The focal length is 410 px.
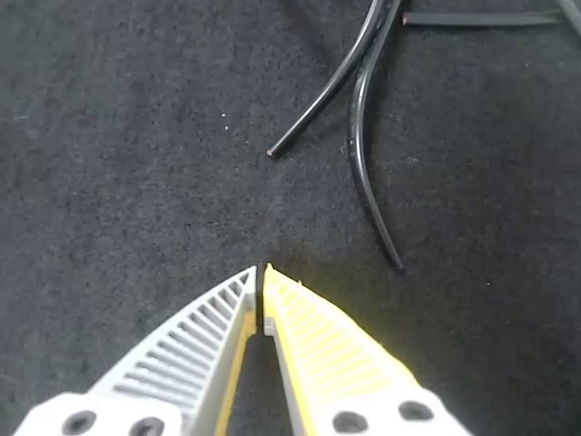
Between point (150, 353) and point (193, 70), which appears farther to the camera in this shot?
point (193, 70)

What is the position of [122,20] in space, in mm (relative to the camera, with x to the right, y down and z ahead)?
(-54, -65, 141)

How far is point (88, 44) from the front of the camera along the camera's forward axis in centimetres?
14.0

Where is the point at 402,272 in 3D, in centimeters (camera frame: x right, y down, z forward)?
(4.0, 1.9, 13.6)

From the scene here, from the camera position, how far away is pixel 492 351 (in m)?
0.13

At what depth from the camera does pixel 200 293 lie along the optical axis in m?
0.13

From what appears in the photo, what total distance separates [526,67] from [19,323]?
0.619ft

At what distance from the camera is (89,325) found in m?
0.13

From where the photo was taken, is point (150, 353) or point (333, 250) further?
point (333, 250)

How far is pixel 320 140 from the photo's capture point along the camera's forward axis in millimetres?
139

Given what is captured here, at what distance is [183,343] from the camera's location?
0.306ft

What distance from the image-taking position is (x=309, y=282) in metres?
0.13

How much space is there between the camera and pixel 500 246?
137mm

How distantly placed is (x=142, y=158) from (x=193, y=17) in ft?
0.17

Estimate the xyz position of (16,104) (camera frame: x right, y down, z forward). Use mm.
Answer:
(-88, -36, 137)

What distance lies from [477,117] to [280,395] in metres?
0.11

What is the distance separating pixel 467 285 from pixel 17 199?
0.490 feet

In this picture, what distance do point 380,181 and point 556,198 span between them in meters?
0.06

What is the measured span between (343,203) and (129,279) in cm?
7.4

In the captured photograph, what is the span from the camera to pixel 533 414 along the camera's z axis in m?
0.13
